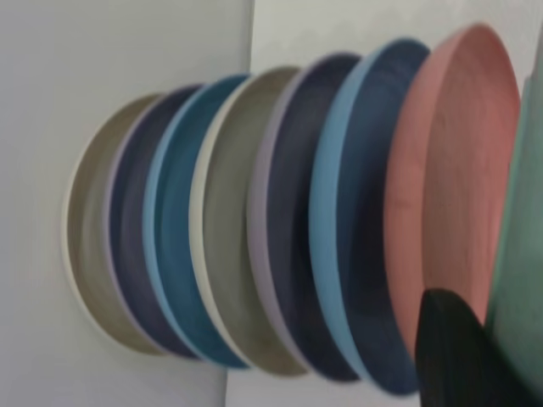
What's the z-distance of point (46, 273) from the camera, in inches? ~15.5 in
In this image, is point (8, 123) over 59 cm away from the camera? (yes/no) No
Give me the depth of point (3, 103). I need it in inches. ~14.7 in
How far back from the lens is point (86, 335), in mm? ~418 mm
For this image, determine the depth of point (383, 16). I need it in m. ~0.463 m
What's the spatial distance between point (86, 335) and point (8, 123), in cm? ~17.2 cm
